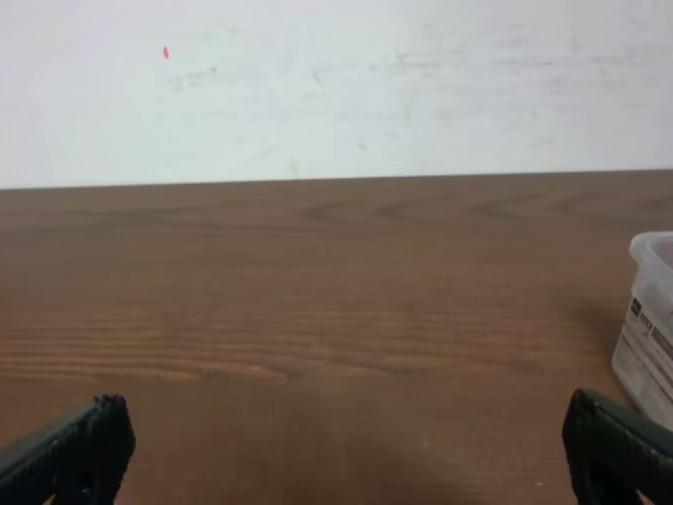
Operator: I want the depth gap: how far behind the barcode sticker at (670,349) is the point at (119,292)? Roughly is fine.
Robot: Looks like 6 inches.
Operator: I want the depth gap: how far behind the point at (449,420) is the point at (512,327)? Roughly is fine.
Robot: Looks like 3 inches.
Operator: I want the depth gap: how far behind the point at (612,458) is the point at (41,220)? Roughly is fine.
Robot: Looks like 18 inches.
